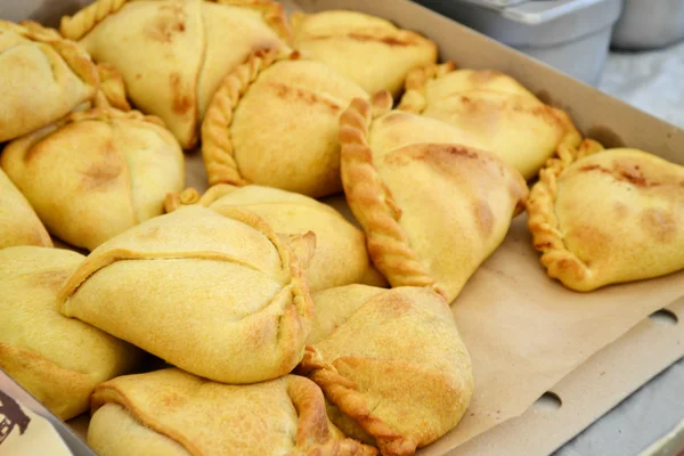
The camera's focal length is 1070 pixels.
[request] what depth is the baked empanada at (200, 293) at
Answer in millimetres. No need to be exact.
[reply] The distance between the camera and the baked empanada at (200, 293) comes out to 512 mm.
[request] How far apart, point to point, are pixel (222, 127) and the baked empanada at (200, 293)? Answer in millimetres. No need to be exact.
[reply] distance from pixel (222, 127) to the baked empanada at (200, 293) is roughly 222 mm
[request] camera to pixel (222, 127) longer than camera to pixel (263, 382)? Write 1 for yes and 0 for no.
[reply] 1
[request] the depth at pixel (73, 320)? Answer in millimetres. No need to be exact.
[reply] From where the picture was taken, pixel (73, 320) is about 533 mm away.
[request] Along the viewing direction, how far away is pixel (413, 343)? Answer in millimetres. No need to be exact.
[reply] The range from the camera to pixel (413, 343) is 554 mm.
[request] Kindly provide the distance between pixel (73, 320) and pixel (413, 343). Answer in millimetres. No need to be exact.
[reply] The straight-line distance between pixel (73, 320) and pixel (413, 343) is 172 mm.
